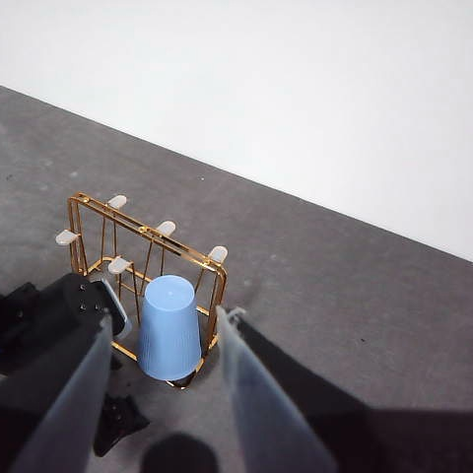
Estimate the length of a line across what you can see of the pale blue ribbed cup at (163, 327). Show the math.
Physical size: about 6.7 cm
Edge pixels: (141, 327), (198, 327)
Size in pixels = 198 - 141 = 57 px
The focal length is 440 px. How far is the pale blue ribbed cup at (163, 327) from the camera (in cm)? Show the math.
Depth = focal length * physical size / size in pixels = 440 * 6.7 / 57 = 51.7 cm
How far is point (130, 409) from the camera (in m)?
0.446
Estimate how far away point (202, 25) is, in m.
0.792
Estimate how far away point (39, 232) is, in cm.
75.0
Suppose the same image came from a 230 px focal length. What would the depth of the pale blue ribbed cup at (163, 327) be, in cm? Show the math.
Depth = focal length * physical size / size in pixels = 230 * 6.7 / 57 = 27.0 cm
